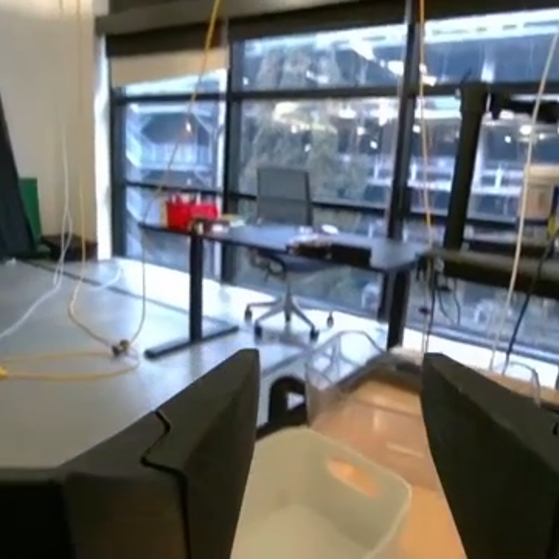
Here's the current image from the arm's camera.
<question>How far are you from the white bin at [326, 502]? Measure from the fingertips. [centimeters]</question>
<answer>41.2 cm</answer>
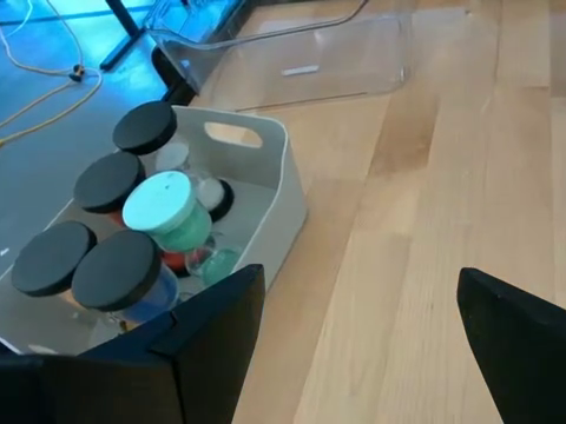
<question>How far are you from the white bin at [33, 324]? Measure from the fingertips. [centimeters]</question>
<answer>25.5 cm</answer>
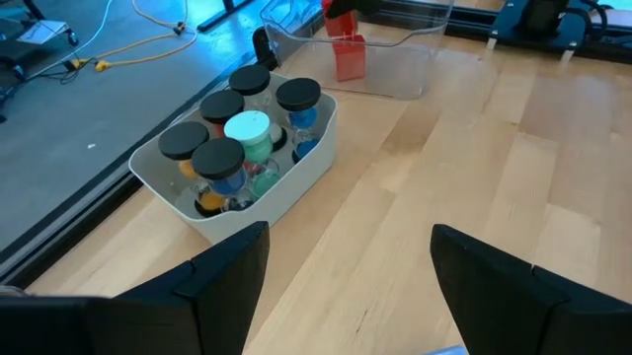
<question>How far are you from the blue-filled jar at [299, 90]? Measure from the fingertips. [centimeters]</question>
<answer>24.8 cm</answer>
